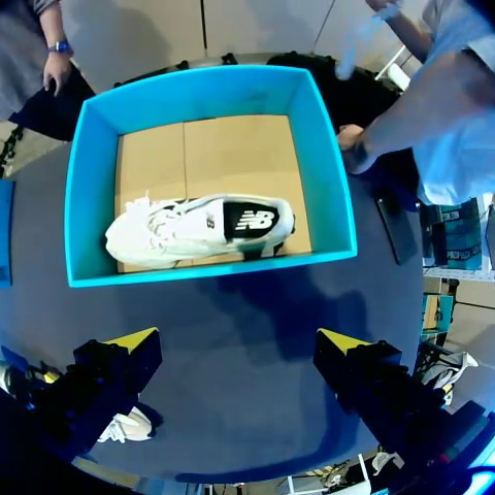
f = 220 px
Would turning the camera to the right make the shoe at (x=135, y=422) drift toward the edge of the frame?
yes
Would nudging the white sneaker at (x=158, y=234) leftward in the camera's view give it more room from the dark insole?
yes
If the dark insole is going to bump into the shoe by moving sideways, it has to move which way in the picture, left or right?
left
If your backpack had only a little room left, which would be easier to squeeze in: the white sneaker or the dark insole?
the dark insole
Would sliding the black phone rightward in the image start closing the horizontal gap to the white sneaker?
no
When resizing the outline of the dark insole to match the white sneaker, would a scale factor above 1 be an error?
no
